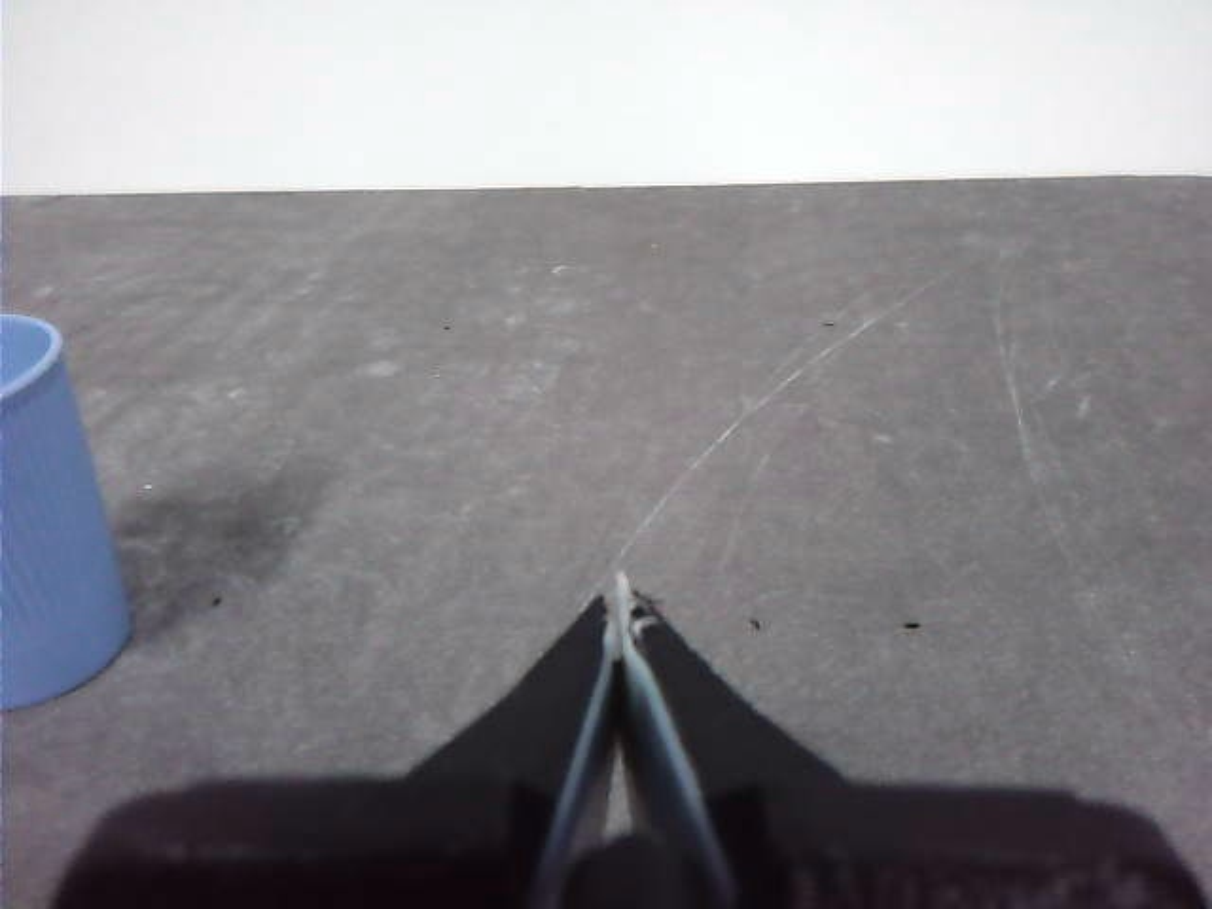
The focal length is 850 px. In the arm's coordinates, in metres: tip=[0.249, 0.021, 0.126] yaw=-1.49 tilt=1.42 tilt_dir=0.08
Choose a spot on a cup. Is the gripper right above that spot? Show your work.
Cup: pixel (48, 514)
Spot straight below the gripper: below the picture
Offset right in the picture ≈ -0.169 m
Offset up in the picture ≈ 0.107 m
Picture right, in the arm's axes = (cos(yaw), sin(yaw)) = (cos(-1.49), sin(-1.49)) = (0.081, -0.997)
Picture up, in the arm's axes = (-sin(yaw), cos(yaw)) = (0.997, 0.081)
Move = offset right · picture right + offset up · picture up = -0.169 · (0.081, -0.997) + 0.107 · (0.997, 0.081) = (0.093, 0.177) m
Target = tip + move = (0.249, 0.021) + (0.093, 0.177) = (0.342, 0.198) m
Distance to move = √(0.093² + 0.177²) = 0.200 m
Lined up (within 0.02 m)? 0.200 ≥ 0.02, so no
